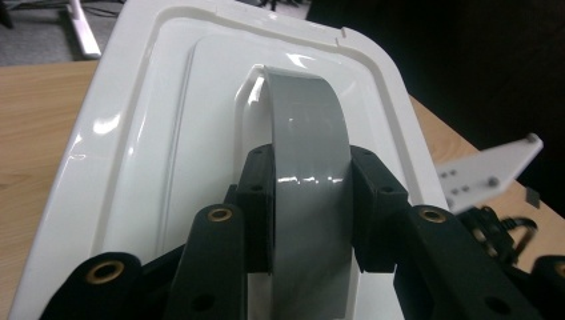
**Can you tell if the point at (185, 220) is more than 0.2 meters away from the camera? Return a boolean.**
False

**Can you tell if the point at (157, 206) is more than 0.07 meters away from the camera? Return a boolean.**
True

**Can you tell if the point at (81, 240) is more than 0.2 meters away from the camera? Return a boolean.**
False

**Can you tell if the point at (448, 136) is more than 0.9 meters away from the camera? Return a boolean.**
False

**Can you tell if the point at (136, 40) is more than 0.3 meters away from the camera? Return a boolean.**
False

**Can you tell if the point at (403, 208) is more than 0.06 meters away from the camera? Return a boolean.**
True

